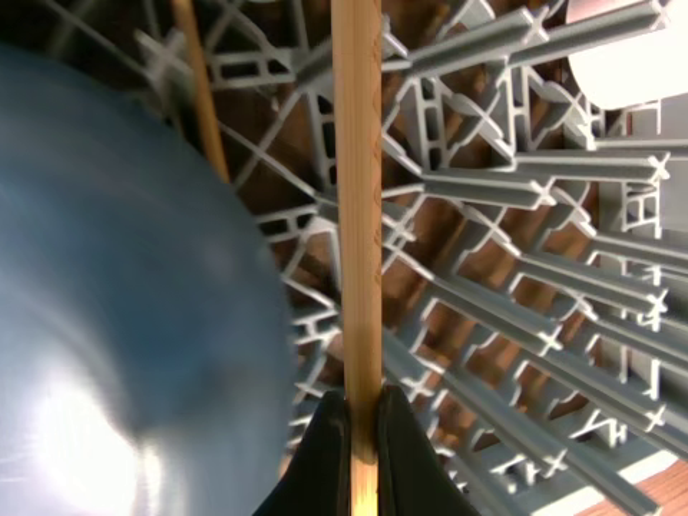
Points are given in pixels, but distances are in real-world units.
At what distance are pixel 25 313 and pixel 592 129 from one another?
268 mm

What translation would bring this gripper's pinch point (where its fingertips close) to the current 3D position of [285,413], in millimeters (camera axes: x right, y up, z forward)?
(-20, -11, 41)

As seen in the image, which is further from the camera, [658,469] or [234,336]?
[658,469]

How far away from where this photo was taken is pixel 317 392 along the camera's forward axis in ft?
0.748

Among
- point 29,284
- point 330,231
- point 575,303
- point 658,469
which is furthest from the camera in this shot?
point 658,469

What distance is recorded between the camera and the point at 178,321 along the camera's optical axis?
0.369 ft

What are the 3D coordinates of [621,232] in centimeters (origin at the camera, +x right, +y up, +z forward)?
(16.5, 1.5, 26.9)

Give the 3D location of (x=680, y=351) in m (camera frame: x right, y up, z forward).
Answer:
(0.175, -0.049, 0.233)

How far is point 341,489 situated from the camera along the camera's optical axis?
0.066 m

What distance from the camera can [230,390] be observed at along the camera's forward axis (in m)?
0.121

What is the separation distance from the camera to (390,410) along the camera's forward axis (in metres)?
0.084

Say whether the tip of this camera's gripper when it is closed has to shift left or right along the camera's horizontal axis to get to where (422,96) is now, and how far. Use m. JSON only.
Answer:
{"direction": "right", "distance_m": 0.033}

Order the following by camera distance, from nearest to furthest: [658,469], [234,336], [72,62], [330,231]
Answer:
1. [234,336]
2. [72,62]
3. [330,231]
4. [658,469]

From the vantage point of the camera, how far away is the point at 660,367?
30.2cm

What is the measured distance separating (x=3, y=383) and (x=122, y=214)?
4.2 cm

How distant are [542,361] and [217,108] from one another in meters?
0.211

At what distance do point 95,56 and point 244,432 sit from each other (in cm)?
14.7

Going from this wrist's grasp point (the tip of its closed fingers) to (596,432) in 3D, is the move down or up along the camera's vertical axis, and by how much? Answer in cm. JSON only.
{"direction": "down", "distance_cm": 8.3}

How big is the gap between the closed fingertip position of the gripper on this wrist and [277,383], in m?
0.044

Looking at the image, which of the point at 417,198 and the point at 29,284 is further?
the point at 417,198

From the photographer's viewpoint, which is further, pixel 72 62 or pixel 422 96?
pixel 422 96

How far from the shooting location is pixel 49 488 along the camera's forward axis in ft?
0.328

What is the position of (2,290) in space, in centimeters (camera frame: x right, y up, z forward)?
(-7.0, -0.7, 9.7)

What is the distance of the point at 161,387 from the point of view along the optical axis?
0.356 ft

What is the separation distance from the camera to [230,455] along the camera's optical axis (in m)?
0.121

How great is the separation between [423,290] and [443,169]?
65 millimetres

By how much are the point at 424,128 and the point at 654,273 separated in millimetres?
187
